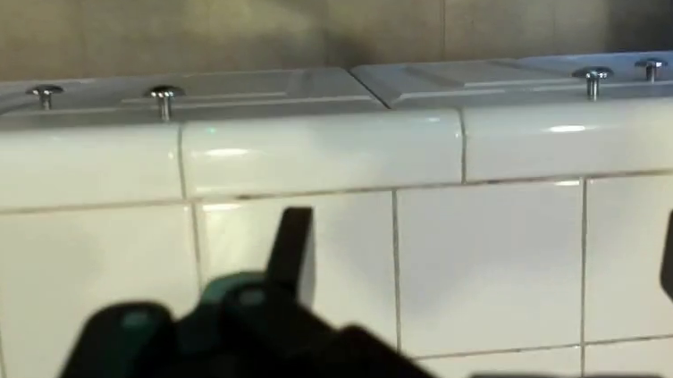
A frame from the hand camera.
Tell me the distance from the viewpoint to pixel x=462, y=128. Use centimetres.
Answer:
Its depth is about 36.4 centimetres.
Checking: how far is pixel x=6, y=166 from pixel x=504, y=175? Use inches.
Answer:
It comes to 10.7 inches.
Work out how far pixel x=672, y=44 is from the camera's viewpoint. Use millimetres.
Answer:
Roughly 1301 millimetres.
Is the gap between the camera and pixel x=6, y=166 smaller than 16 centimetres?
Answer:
nope
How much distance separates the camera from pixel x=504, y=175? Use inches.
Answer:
Looks like 14.6 inches.
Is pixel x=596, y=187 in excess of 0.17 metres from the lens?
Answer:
yep
